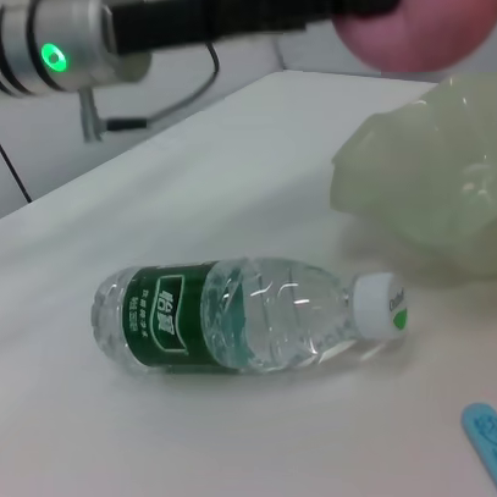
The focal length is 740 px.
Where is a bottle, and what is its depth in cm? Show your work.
Position in the image: (263, 315)
Edges: (92, 316), (406, 316)
Size in the image = 406 - 92 = 314 px
True size ≈ 17.7 cm
Depth = focal length × true size / size in the image = 740 × 17.7 / 314 = 41.7 cm
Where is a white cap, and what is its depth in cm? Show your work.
Position in the image: (379, 307)
Edges: (379, 274), (379, 340)
Size in the image = 340 - 274 = 66 px
True size ≈ 3.2 cm
Depth = focal length × true size / size in the image = 740 × 3.2 / 66 = 35.9 cm
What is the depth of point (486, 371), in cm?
34.2
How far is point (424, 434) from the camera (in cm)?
32.3
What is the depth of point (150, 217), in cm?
66.0
